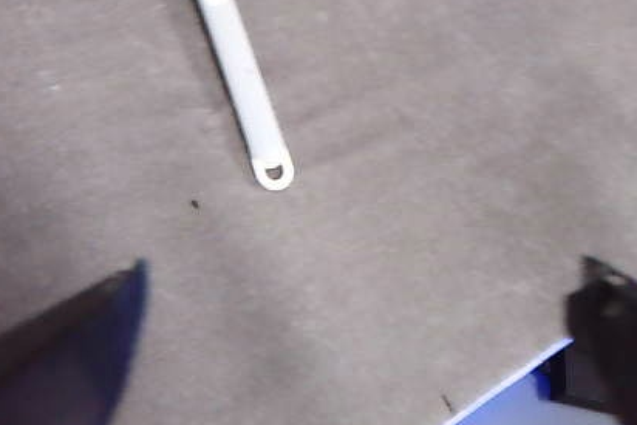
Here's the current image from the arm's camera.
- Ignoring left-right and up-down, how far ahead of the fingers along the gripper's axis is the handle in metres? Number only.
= 0.282
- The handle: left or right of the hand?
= left
